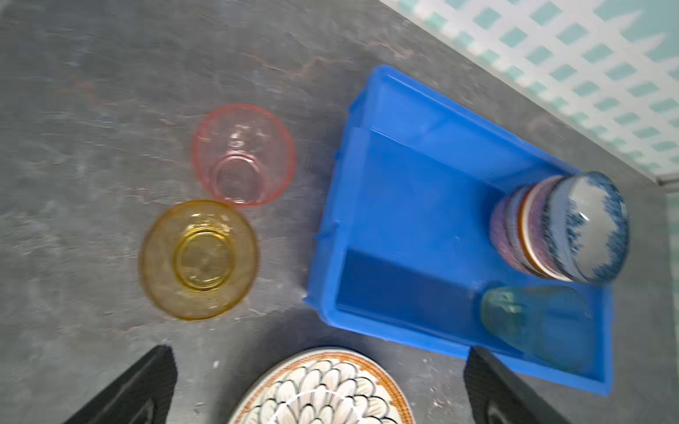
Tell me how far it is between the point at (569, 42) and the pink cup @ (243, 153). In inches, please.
roughly 21 inches

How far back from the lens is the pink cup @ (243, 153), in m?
roughly 0.33 meters

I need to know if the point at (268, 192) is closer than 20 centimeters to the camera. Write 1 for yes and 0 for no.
0

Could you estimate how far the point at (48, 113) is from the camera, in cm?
roughly 26 centimeters

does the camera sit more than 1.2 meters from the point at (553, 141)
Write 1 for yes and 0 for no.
0

